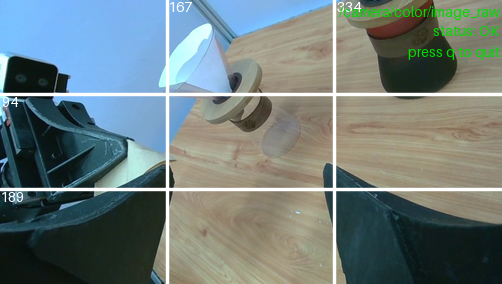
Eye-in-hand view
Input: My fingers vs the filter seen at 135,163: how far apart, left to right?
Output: 79 mm to the left
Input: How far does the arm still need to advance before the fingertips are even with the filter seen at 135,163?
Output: 26 mm
